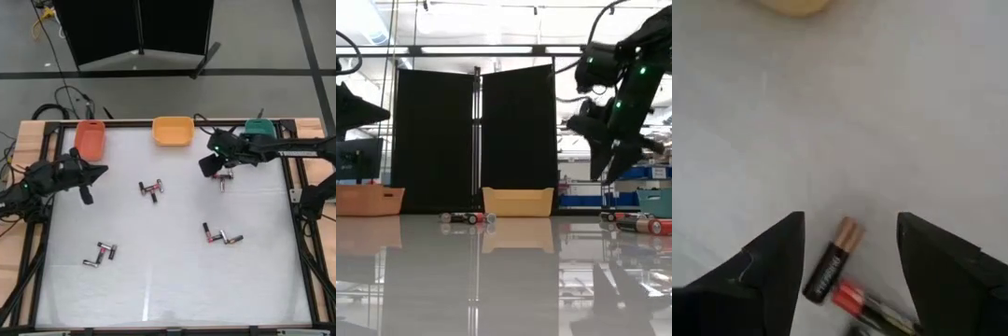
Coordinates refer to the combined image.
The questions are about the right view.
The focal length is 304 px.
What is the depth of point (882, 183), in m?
0.171
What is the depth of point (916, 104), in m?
0.175
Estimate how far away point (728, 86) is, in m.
0.189
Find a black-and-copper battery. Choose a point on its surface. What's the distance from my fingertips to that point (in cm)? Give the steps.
Where the fingertips would meet: at (852, 221), depth ≈ 10.9 cm
Black-and-copper battery: at (831, 259), depth ≈ 16.4 cm
Forward = object depth - fingertip depth = 16.4 - 10.9 = 5.5 cm
Right of the fingertips ≈ -0.6 cm
Down from the fingertips ≈ 3.0 cm
Straight-line distance = √(forward² + right² + down²) = √(5.5² + (-0.6)² + 3.0²) = 6.3 cm
